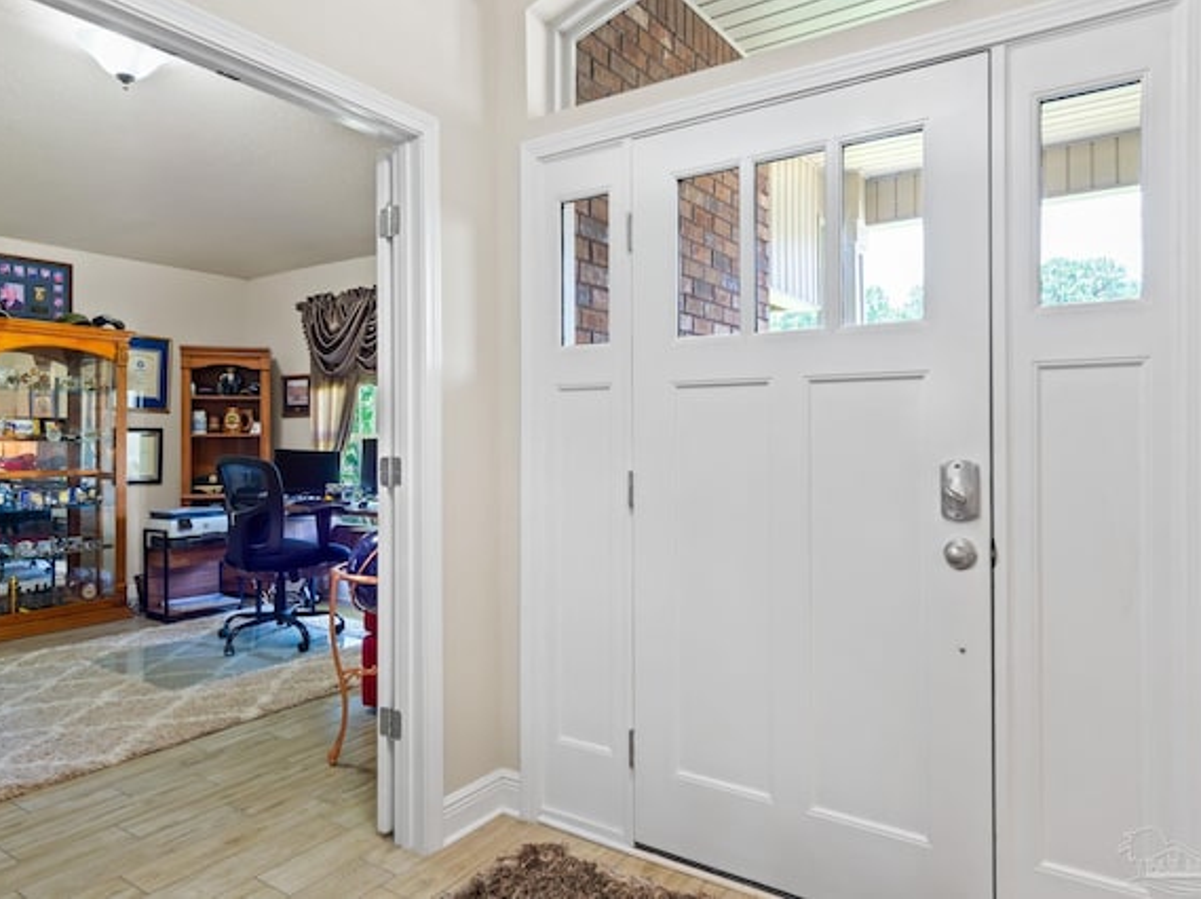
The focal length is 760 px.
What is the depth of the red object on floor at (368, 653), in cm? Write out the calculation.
Edge pixels: (369, 611), (368, 708)
Real size ≈ 37.8 cm
Size in pixels = sqrt((369 - 368)^2 + (708 - 611)^2) = 97 px
Distance from the camera = focal length * real size / size in pixels = 760 * 37.8 / 97 = 296.2 cm
